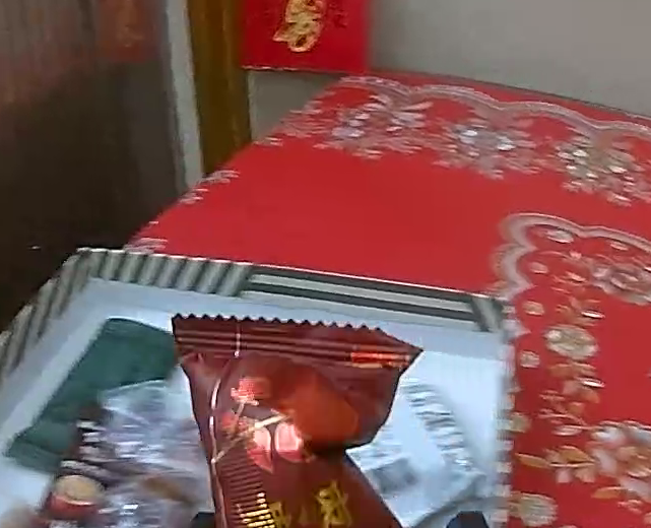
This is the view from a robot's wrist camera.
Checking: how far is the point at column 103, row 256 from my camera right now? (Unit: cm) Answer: 31.6 centimetres
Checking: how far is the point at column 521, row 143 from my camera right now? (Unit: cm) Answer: 53.9 centimetres
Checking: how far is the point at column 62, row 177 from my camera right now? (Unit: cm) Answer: 61.0 centimetres
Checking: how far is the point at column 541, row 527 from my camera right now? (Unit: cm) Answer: 21.5 centimetres
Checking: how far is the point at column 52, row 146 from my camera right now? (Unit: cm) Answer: 58.4 centimetres
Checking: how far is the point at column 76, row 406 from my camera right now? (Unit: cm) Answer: 25.4 centimetres
